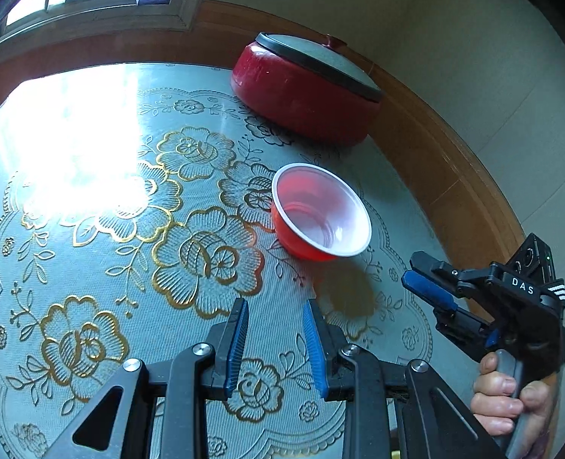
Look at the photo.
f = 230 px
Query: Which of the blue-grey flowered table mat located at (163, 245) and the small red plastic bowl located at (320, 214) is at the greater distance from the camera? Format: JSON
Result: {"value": "small red plastic bowl"}
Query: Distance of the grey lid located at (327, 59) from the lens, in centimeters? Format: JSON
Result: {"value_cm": 31.8}
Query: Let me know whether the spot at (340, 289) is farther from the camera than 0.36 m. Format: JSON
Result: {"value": false}
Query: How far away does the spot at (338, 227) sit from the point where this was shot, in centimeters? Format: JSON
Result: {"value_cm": 27.3}
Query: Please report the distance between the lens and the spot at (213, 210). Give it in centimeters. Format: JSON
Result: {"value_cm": 24.2}
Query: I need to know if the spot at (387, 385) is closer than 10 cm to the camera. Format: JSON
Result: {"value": true}
